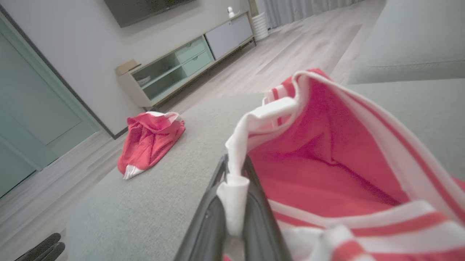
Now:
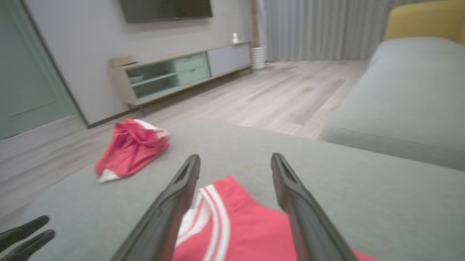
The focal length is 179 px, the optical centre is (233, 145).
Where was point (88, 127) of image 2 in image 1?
[114, 137]
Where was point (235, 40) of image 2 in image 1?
[231, 14]
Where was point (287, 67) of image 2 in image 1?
[293, 28]
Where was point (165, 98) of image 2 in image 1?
[176, 93]
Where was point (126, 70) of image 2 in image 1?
[133, 74]
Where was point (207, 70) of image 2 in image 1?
[210, 54]
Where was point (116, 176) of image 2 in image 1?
[139, 170]
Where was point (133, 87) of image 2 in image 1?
[143, 90]
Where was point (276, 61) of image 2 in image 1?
[280, 25]
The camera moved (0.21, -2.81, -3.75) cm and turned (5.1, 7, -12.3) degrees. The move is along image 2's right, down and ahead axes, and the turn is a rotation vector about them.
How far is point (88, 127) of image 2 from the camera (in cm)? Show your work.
Match in image 1: (114, 137)
Lens distortion: small
Without the rotation = (114, 137) rotated by (-5.1, -7, 12.3) degrees = (84, 123)
Shift in x = 84 − 88 = -4 px, too small to triangulate
Depth by eye ≈ 182.5 cm
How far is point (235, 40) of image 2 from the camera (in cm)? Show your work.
Match in image 1: (231, 14)
Lens distortion: small
Without the rotation = (231, 14) rotated by (-5.1, -7, 12.3) degrees = (235, 37)
Shift in y = 37 − 40 = -3 px, too small to triangulate
Depth by eye ≈ 272.6 cm
